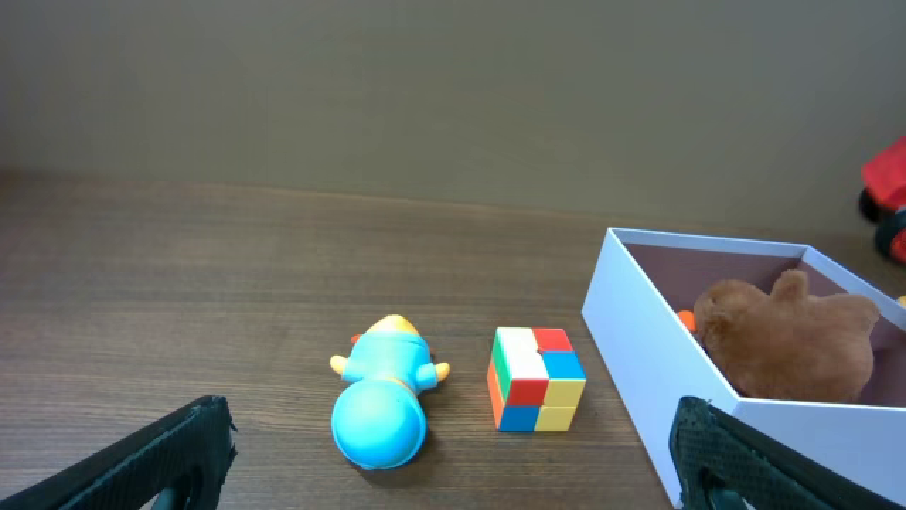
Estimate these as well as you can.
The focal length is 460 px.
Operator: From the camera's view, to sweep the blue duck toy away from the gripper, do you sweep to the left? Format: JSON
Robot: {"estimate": "yes"}
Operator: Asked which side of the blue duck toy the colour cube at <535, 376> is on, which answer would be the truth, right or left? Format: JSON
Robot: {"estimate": "right"}
